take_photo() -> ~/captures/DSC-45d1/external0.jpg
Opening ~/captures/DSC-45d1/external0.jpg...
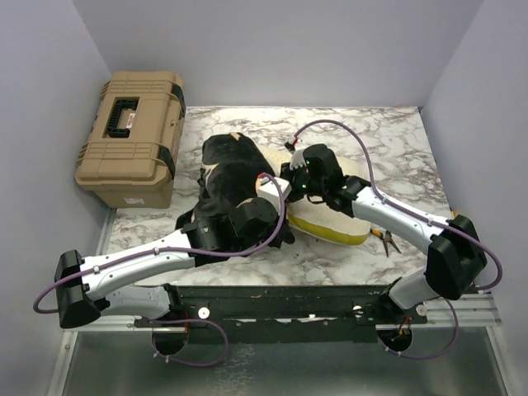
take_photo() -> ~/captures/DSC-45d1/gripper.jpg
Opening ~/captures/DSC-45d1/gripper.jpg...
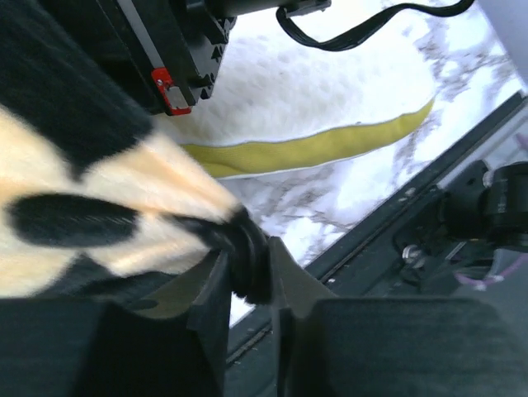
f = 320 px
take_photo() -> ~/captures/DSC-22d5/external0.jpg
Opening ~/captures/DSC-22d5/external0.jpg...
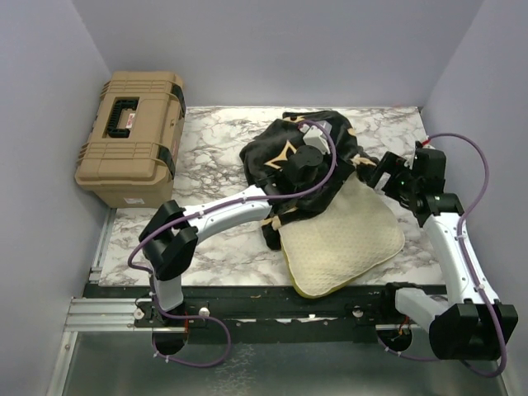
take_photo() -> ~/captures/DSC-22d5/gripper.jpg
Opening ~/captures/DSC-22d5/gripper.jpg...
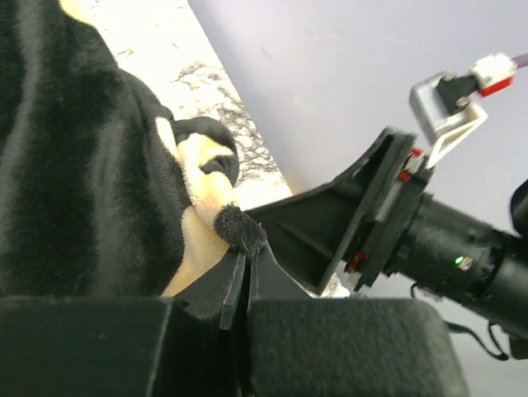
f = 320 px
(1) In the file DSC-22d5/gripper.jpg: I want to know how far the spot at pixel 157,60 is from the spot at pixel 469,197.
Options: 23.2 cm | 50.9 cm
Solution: 50.9 cm
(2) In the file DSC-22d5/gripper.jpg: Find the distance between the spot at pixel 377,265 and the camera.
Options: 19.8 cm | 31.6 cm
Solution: 19.8 cm
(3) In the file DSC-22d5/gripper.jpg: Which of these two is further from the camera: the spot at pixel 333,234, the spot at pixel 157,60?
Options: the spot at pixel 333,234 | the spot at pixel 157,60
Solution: the spot at pixel 157,60
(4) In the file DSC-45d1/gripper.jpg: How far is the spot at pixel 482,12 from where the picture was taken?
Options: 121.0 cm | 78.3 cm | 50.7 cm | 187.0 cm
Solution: 50.7 cm
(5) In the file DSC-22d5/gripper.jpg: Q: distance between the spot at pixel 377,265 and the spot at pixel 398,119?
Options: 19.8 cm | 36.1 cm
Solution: 36.1 cm
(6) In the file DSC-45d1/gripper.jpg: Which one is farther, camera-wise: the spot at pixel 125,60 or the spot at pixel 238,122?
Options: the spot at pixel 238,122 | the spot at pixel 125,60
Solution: the spot at pixel 238,122
